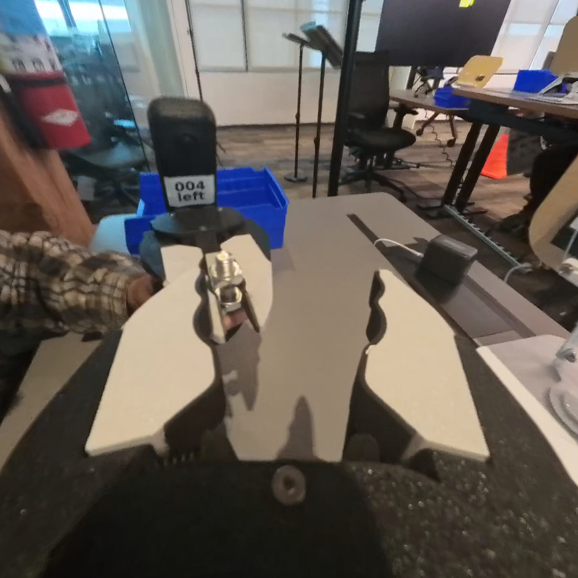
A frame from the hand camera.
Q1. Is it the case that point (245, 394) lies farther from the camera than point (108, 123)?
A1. Nope.

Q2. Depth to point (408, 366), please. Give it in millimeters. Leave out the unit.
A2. 77

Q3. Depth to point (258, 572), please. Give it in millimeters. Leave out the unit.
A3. 40

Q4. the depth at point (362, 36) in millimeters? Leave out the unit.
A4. 4300

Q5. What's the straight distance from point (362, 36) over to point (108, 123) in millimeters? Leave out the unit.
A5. 4100

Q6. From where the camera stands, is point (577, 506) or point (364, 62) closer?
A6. point (577, 506)

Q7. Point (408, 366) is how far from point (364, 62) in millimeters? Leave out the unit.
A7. 2950

